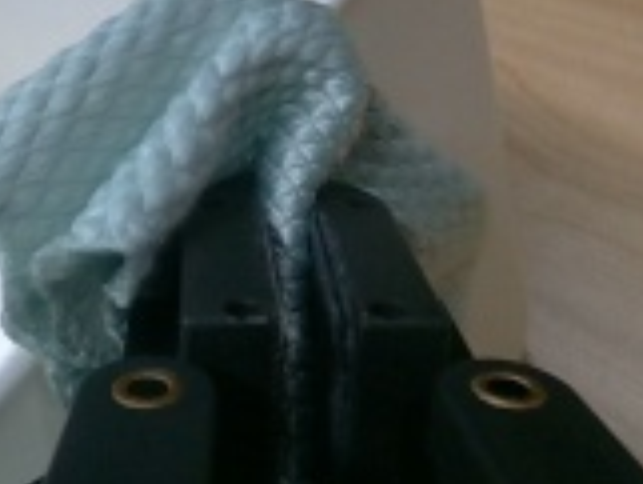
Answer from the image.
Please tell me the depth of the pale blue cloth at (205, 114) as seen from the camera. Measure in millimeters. 96 mm
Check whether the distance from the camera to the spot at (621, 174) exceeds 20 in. no
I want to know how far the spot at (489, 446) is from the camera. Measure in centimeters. 6.5 cm
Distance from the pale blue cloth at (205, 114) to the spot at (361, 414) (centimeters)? 3.9 cm
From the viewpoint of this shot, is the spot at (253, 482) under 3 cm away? no
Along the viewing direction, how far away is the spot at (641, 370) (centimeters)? 23.1 cm
